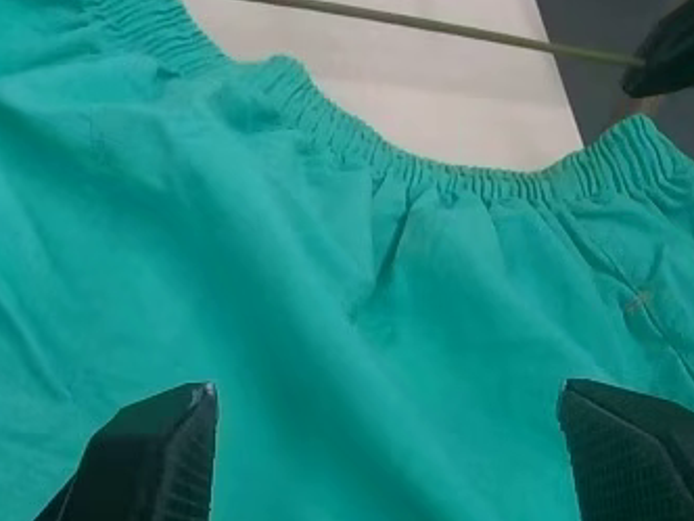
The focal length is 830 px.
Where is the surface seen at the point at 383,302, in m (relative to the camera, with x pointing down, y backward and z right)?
(0.012, -0.236, 0.010)

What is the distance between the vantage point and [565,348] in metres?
0.22

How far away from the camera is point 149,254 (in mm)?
213

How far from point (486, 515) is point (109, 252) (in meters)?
0.11

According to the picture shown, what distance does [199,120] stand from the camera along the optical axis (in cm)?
23.5

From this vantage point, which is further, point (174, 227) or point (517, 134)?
point (517, 134)

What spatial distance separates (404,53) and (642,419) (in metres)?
0.30

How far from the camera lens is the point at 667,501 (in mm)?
73

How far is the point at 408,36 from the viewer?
1.237ft

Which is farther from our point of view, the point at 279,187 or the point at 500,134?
the point at 500,134

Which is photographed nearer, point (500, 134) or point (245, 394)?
point (245, 394)

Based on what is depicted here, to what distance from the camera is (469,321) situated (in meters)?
0.23

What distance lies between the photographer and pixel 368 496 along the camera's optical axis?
181mm

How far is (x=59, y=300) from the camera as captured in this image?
0.20 m

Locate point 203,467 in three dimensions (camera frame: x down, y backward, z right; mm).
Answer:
(25, -96, -17)

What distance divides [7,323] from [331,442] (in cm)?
8.0

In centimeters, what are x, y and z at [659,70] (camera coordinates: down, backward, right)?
(-7.8, -35.0, 12.8)

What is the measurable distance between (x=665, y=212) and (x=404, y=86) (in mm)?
125

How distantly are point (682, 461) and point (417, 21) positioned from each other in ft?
1.09

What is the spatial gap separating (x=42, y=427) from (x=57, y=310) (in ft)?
0.10

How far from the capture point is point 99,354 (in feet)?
0.63
